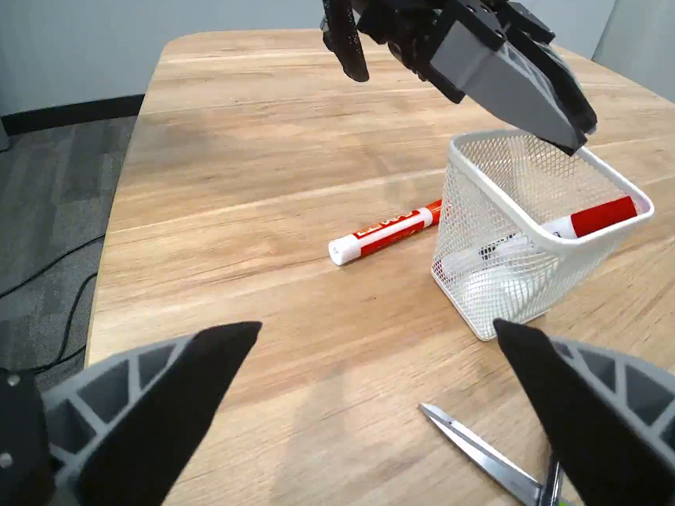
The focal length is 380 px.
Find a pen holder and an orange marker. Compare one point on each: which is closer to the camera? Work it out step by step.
Pen holder: pixel (501, 266), depth ≈ 20.4 cm
Orange marker: pixel (390, 231), depth ≈ 29.6 cm
Compare the depths: 20.4 < 29.6
Answer: pen holder
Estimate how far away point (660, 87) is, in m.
2.26
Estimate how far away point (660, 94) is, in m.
2.26
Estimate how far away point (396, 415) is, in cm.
20.7
